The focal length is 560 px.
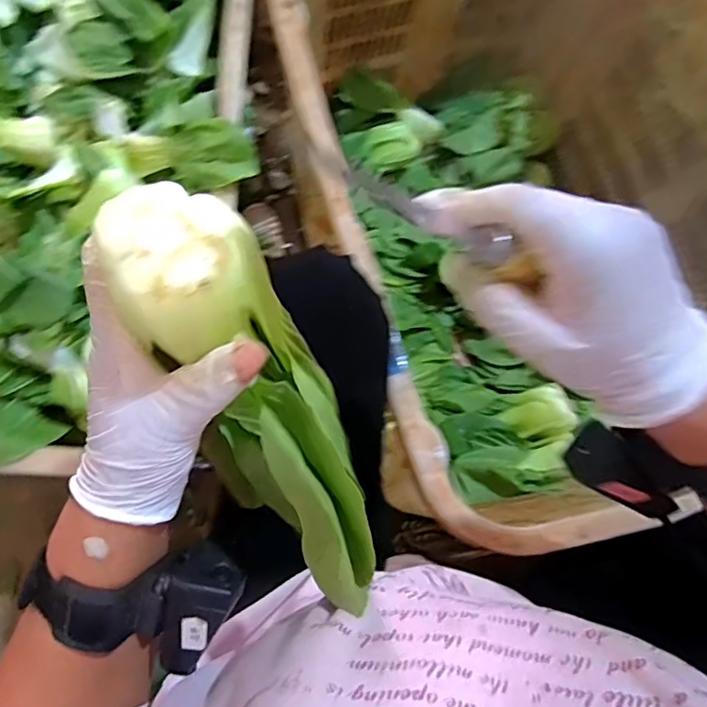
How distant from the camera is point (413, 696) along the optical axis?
0.751 ft

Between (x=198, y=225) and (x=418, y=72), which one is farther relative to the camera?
(x=418, y=72)

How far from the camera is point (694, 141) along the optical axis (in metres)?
0.760

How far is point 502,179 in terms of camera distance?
877 mm

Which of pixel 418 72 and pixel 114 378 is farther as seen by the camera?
pixel 418 72

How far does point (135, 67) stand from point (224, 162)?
0.634ft

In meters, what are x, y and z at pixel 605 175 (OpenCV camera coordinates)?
(0.336, -0.246, 0.888)

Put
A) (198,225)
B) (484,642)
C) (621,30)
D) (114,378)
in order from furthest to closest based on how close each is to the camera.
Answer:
(621,30) → (484,642) → (114,378) → (198,225)

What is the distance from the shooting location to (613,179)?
87.9 cm

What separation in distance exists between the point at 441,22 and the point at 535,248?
0.693 meters

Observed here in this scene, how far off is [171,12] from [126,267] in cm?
55.8

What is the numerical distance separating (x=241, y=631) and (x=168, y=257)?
12.07 inches

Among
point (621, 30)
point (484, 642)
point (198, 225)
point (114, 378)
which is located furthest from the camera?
point (621, 30)

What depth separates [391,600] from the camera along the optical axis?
0.941 feet

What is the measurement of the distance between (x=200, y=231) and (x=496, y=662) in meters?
0.226

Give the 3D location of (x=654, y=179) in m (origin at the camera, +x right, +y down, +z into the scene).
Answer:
(0.369, -0.220, 0.826)

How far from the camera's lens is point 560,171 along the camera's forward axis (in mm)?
963

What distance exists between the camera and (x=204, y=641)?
260 millimetres

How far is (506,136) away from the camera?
2.823 ft

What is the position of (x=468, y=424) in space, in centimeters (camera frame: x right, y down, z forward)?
(14.5, 10.1, 81.1)

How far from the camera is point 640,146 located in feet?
2.720

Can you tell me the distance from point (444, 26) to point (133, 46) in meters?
0.438

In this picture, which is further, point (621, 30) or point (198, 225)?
point (621, 30)
